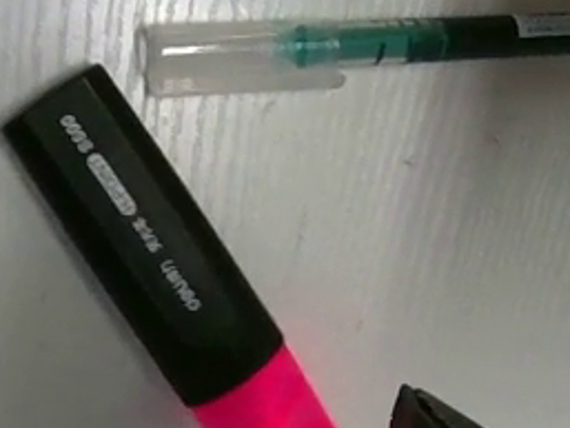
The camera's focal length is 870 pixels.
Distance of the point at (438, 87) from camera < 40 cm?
Yes.
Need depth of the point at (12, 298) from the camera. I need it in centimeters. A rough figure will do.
18 cm.
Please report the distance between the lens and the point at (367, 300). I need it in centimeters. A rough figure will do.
21 cm.
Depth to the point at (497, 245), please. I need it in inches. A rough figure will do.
9 in.
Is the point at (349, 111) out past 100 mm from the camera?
Yes.
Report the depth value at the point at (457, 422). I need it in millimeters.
126 mm.
